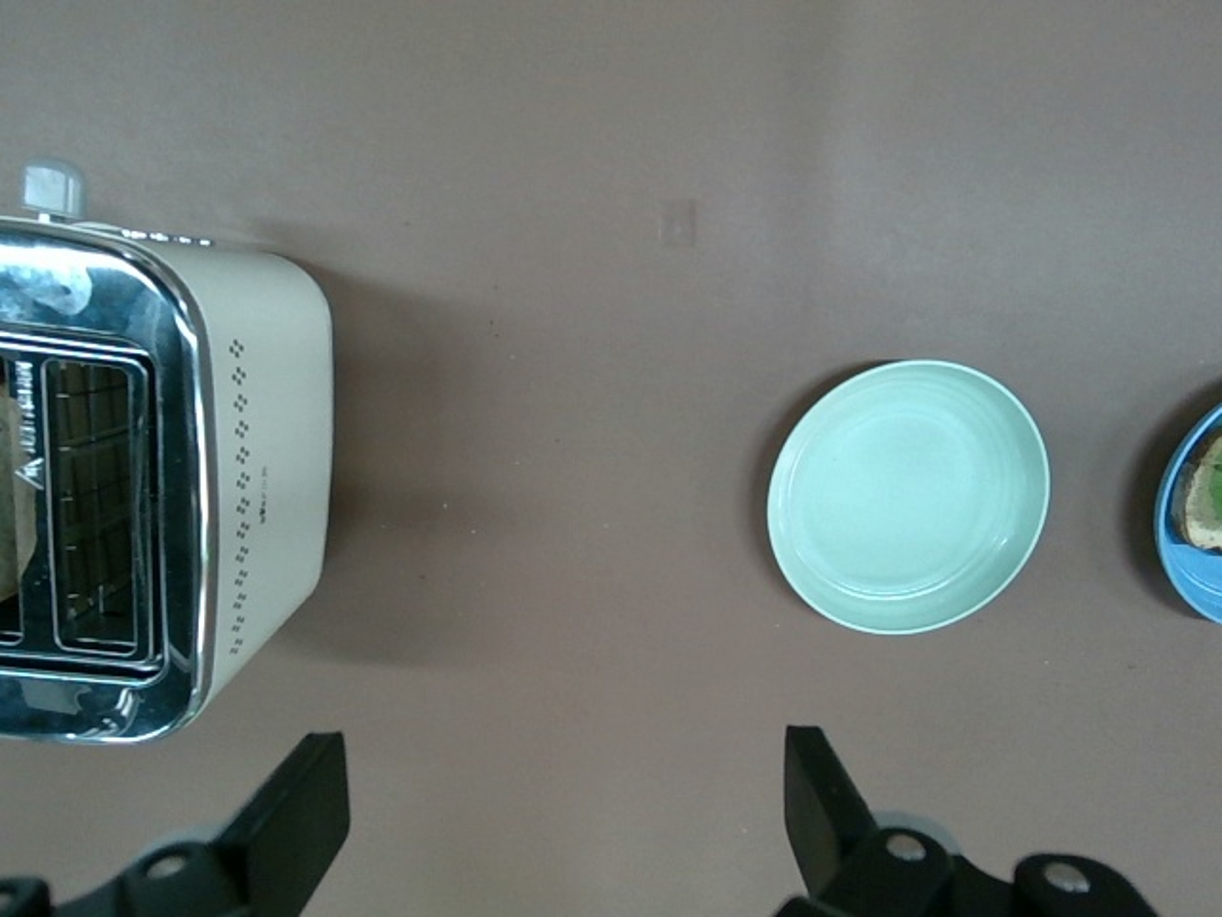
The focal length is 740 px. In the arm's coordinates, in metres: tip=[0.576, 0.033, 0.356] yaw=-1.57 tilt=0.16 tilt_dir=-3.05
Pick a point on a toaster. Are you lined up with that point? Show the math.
Toaster: at (167, 358)
Where the gripper would land: (594, 428)
Gap right in the image ≈ -0.180 m
Gap up in the image ≈ 0.071 m
Image right, in the arm's axes = (cos(yaw), sin(yaw)) = (cos(-1.57), sin(-1.57)) = (0.001, -1.000)
Image up, in the arm's axes = (-sin(yaw), cos(yaw)) = (1.000, 0.001)
Move = gap right × image right + gap up × image up = -0.180 × (0.001, -1.000) + 0.071 × (1.000, 0.001) = (0.071, 0.180) m
New position = tip + move = (0.576, 0.033) + (0.071, 0.180) = (0.647, 0.213) m
Length of the move = √(0.071² + 0.180²) = 0.193 m
Lined up (within 0.02 m)? 0.193 ≥ 0.02, so no
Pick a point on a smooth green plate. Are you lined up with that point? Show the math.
Smooth green plate: at (909, 482)
Where the gripper would land: (594, 428)
Gap right in the image ≈ 0.222 m
Gap up in the image ≈ -0.042 m
Image right, in the arm's axes = (cos(yaw), sin(yaw)) = (cos(-1.57), sin(-1.57)) = (0.001, -1.000)
Image up, in the arm's axes = (-sin(yaw), cos(yaw)) = (1.000, 0.001)
Move = gap right × image right + gap up × image up = 0.222 × (0.001, -1.000) + (-0.042) × (1.000, 0.001) = (-0.042, -0.222) m
New position = tip + move = (0.576, 0.033) + (-0.042, -0.222) = (0.534, -0.189) m
Length of the move = √((-0.042)² + (-0.222)²) = 0.226 m
Lined up (within 0.02 m)? 0.226 ≥ 0.02, so no
